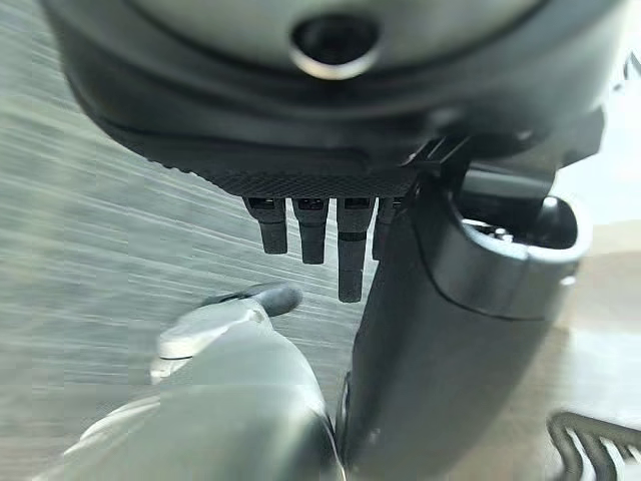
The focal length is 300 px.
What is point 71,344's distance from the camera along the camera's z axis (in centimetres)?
49.3

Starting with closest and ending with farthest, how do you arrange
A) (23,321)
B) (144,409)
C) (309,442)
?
(309,442)
(144,409)
(23,321)

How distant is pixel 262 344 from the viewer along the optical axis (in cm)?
18.5

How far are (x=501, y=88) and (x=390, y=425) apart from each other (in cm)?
8.5

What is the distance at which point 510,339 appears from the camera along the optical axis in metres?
0.072

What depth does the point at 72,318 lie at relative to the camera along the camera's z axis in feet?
1.623

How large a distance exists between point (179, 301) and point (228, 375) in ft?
1.517

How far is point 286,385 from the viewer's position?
0.506 feet

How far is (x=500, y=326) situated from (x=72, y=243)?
636mm

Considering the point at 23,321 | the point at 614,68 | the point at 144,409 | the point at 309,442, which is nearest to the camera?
the point at 614,68

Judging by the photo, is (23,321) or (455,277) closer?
(455,277)

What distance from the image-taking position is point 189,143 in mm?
64

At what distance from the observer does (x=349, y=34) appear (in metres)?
0.048

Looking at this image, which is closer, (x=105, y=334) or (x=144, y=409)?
(x=144, y=409)

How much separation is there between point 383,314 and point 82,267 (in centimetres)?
60.2

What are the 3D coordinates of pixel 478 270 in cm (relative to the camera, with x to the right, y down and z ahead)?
(3.1, 0.4, 6.7)

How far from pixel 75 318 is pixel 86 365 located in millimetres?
81

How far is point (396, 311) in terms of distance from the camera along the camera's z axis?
0.081 metres

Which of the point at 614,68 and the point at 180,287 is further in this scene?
the point at 180,287

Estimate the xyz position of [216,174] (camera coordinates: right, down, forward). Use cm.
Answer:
(-3.0, -2.0, 7.7)

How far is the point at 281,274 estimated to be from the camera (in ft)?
2.197

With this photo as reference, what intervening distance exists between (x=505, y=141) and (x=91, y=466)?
18.8 cm

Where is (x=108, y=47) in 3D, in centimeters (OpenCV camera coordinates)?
(-3.7, -3.3, 4.9)
